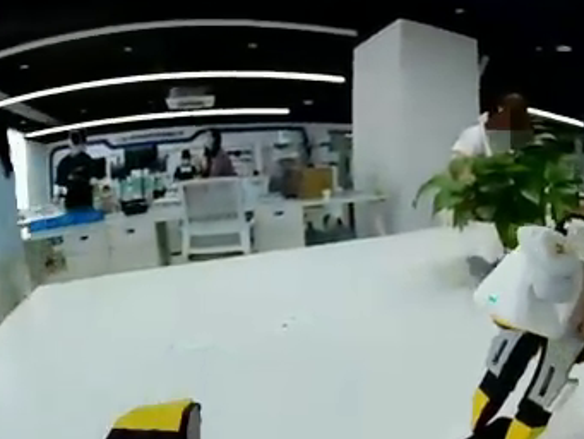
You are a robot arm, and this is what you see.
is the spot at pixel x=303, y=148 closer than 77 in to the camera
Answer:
No.
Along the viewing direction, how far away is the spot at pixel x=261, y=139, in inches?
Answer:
Roughly 189.3 in.
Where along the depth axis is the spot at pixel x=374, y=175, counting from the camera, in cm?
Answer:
Roughly 346.8 cm.
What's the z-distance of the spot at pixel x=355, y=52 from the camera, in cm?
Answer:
Roughly 377.1 cm.
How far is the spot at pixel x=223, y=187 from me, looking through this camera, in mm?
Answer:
Roughly 2410 mm.
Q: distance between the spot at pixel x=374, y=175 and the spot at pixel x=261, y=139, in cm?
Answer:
Roughly 193.3 cm.
